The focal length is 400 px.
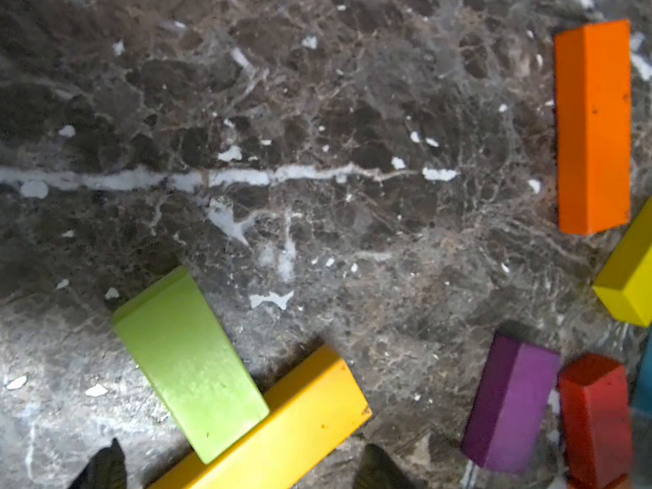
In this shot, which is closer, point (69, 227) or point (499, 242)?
point (69, 227)

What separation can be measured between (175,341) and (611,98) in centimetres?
22.0

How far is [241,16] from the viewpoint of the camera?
0.455 feet

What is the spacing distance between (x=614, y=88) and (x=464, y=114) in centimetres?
7.4

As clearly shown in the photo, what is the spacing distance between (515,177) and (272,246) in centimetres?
12.8

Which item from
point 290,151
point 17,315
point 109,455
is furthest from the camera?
point 290,151

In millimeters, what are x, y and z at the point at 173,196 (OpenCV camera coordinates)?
(-55, -16, 134)

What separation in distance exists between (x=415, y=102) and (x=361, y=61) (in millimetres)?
30

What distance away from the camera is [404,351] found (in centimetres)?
19.6

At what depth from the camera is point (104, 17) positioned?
0.12m

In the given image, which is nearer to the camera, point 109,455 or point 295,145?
point 109,455

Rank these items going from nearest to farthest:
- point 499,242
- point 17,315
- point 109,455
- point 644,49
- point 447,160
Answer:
point 109,455 → point 17,315 → point 447,160 → point 499,242 → point 644,49

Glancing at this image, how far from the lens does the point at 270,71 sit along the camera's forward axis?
0.15 m

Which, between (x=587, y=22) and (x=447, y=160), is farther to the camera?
(x=587, y=22)

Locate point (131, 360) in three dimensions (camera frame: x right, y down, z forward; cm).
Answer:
(-7.1, 4.0, 13.4)

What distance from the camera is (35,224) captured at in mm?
112

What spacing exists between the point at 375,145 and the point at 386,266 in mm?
49

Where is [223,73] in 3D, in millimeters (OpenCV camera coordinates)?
(-37, -58, 138)

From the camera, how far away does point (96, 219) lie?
0.12 meters

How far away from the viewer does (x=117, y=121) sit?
0.12 meters

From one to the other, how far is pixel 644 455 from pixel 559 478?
2.85 inches

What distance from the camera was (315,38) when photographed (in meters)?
0.15

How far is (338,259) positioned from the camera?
172 millimetres
